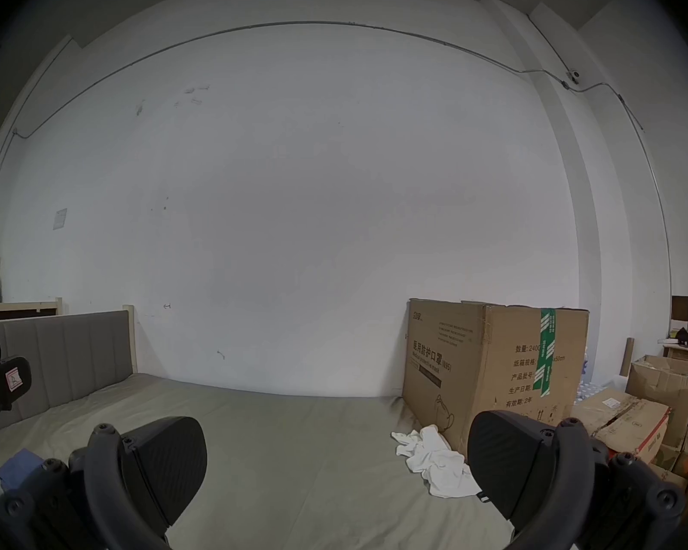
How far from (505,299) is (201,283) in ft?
5.405

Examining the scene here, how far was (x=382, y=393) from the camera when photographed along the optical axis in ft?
3.671

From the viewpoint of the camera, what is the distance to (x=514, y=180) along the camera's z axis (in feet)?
4.115

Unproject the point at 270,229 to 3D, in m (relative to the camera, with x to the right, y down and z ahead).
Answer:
(-0.355, -0.223, 1.144)

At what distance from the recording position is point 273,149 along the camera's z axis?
117.8 centimetres

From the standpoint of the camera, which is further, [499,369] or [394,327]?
[394,327]

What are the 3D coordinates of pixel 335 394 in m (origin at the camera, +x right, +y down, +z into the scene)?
(-0.040, 0.584, 1.100)

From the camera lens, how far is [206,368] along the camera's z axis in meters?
1.062

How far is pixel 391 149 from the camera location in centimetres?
121.7

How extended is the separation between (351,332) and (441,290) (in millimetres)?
500

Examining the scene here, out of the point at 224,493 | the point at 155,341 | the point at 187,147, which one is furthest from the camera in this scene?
the point at 187,147

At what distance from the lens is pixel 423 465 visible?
0.521m

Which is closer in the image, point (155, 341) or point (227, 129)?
point (155, 341)

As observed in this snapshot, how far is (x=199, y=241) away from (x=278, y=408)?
90.5 centimetres

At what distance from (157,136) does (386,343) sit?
6.279ft

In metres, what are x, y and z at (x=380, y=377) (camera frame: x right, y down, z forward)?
(0.182, 0.502, 1.125)

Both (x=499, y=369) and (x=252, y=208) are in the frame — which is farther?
(x=252, y=208)

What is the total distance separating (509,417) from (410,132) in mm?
1498

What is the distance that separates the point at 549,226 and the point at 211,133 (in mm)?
2213

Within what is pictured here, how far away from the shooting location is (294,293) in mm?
1128

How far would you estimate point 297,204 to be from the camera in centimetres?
116.2

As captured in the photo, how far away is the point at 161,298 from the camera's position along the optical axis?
1.074m

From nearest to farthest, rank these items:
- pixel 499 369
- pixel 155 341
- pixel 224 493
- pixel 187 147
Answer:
pixel 224 493
pixel 499 369
pixel 155 341
pixel 187 147
